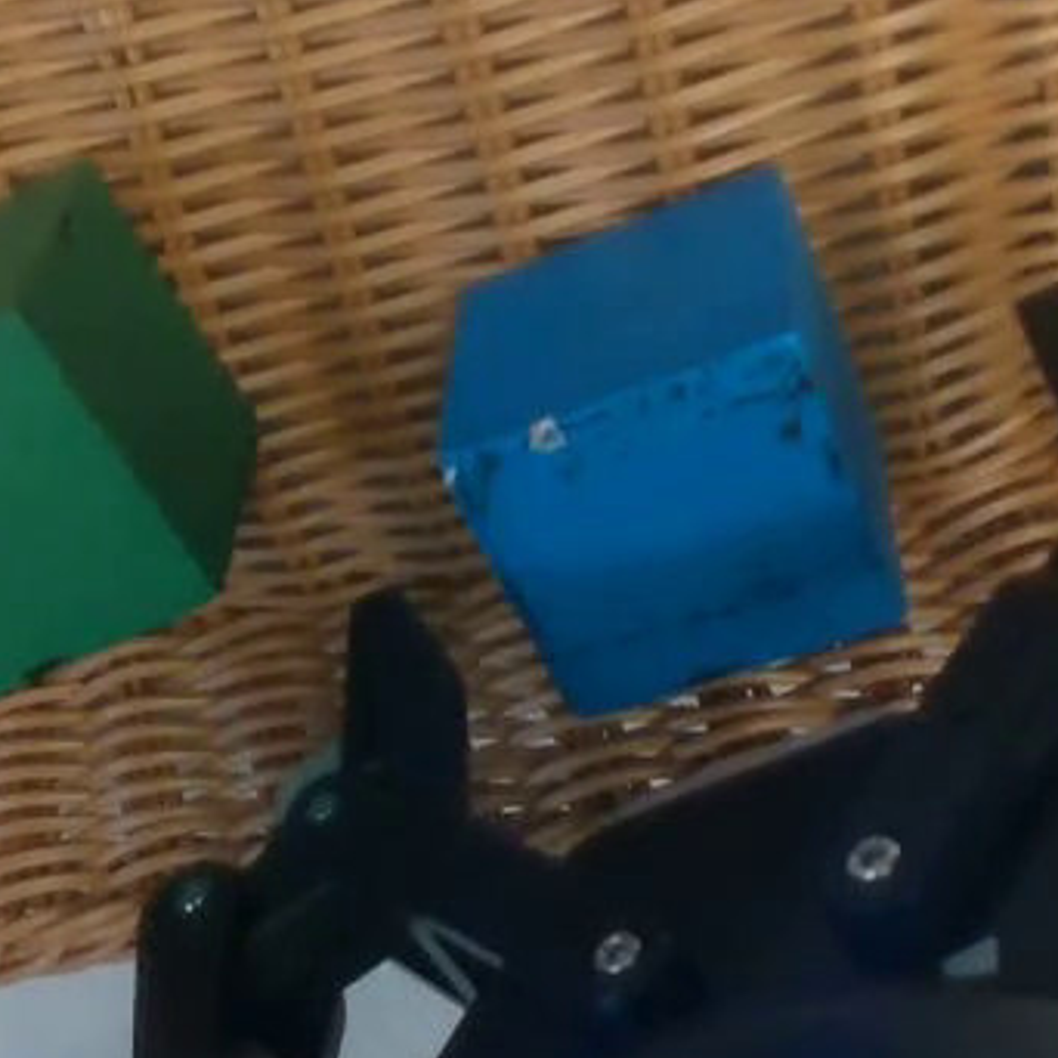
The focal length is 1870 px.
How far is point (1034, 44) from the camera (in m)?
0.266
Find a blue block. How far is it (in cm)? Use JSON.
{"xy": [663, 471], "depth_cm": 24.5}
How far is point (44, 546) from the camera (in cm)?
26.0
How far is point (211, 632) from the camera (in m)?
0.330
